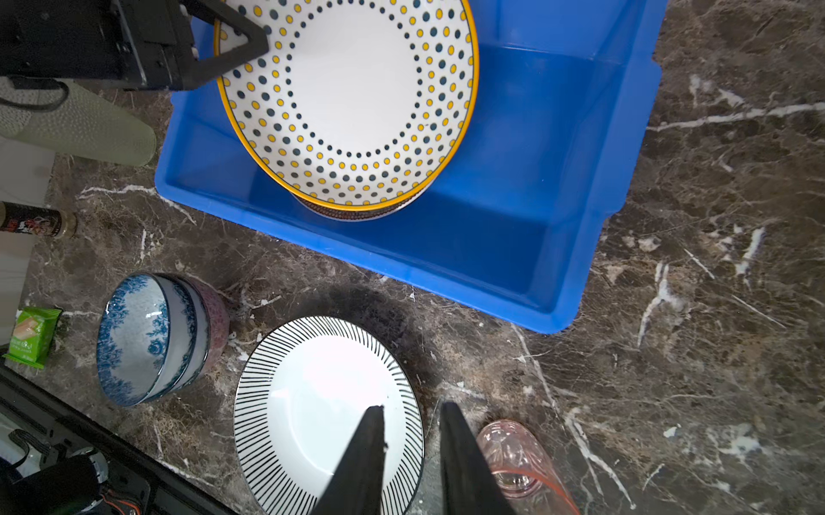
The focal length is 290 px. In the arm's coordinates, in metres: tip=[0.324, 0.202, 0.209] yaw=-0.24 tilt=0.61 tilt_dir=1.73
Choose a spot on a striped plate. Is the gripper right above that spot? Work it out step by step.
Striped plate: at (319, 371)
Where the gripper would land: (462, 327)
Error right in the image ≈ -0.153 m
Error up in the image ≈ -0.047 m
Image right, in the arm's axes = (cos(yaw), sin(yaw)) = (cos(-0.24), sin(-0.24)) = (0.971, -0.238)
Image up, in the arm's axes = (-sin(yaw), cos(yaw)) = (0.238, 0.971)
Move = error right × image right + error up × image up = -0.153 × (0.971, -0.238) + (-0.047) × (0.238, 0.971) = (-0.160, -0.009) m
New position = tip + move = (0.324, 0.202) + (-0.160, -0.009) = (0.164, 0.193) m
Distance to move = √((-0.160)² + (-0.009)²) = 0.160 m
Lined up (within 0.02 m)? 0.160 ≥ 0.02, so no
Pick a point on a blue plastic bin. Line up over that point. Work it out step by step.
Blue plastic bin: at (494, 242)
Where the gripper would land: (462, 327)
Error right in the image ≈ 0.032 m
Error up in the image ≈ 0.078 m
Image right, in the arm's axes = (cos(yaw), sin(yaw)) = (cos(-0.24), sin(-0.24)) = (0.971, -0.238)
Image up, in the arm's axes = (-sin(yaw), cos(yaw)) = (0.238, 0.971)
Move = error right × image right + error up × image up = 0.032 × (0.971, -0.238) + 0.078 × (0.238, 0.971) = (0.050, 0.068) m
New position = tip + move = (0.324, 0.202) + (0.050, 0.068) = (0.374, 0.270) m
Distance to move = √(0.050² + 0.068²) = 0.084 m
Lined up to begin with (within 0.02 m)? 0.084 ≥ 0.02, so no
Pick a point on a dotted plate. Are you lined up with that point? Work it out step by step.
Dotted plate: at (350, 108)
Where the gripper would land: (462, 327)
Error right in the image ≈ -0.090 m
Error up in the image ≈ 0.189 m
Image right, in the arm's axes = (cos(yaw), sin(yaw)) = (cos(-0.24), sin(-0.24)) = (0.971, -0.238)
Image up, in the arm's axes = (-sin(yaw), cos(yaw)) = (0.238, 0.971)
Move = error right × image right + error up × image up = -0.090 × (0.971, -0.238) + 0.189 × (0.238, 0.971) = (-0.042, 0.205) m
New position = tip + move = (0.324, 0.202) + (-0.042, 0.205) = (0.282, 0.407) m
Distance to move = √((-0.042)² + 0.205²) = 0.209 m
Lined up (within 0.02 m)? 0.209 ≥ 0.02, so no
